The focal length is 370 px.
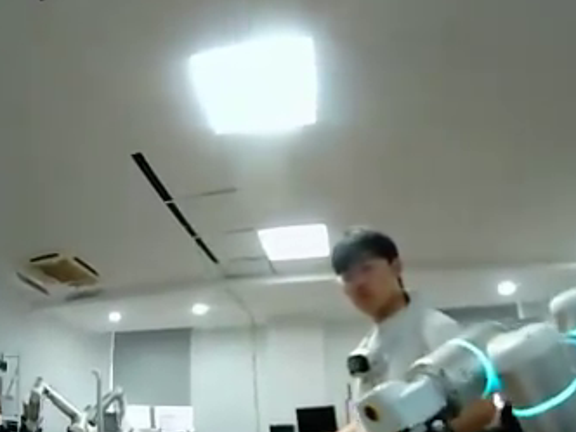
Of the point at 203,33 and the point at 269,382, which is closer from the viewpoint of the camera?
the point at 203,33

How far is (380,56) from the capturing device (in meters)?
1.662

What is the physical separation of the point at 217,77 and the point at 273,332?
4.155 metres

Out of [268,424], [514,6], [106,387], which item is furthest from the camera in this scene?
[106,387]

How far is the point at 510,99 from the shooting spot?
1.760 meters

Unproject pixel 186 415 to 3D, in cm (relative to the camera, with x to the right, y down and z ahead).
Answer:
(-169.7, 279.6, 481.5)

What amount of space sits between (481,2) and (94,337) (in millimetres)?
6363

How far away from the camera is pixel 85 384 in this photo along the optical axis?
15.417ft

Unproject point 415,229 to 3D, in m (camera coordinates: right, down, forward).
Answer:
(1.138, 0.109, 3.175)

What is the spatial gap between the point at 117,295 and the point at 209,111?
10.032 ft

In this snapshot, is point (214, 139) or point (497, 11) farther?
point (214, 139)

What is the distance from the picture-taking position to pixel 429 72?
5.597ft

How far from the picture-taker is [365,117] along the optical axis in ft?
6.685

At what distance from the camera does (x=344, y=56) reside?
5.536 ft

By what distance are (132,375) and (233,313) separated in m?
2.253

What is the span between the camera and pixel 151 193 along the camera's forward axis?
261.7 cm

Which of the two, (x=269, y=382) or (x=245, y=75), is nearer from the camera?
(x=245, y=75)

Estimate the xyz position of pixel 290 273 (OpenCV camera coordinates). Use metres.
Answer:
(0.027, 0.616, 3.972)

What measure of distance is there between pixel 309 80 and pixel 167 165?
3.696ft

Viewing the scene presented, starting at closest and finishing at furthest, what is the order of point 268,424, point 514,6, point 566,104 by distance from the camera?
point 514,6
point 566,104
point 268,424

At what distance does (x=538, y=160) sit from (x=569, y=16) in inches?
49.51

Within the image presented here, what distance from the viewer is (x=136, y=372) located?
5.293m

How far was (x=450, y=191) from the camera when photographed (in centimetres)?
262.2
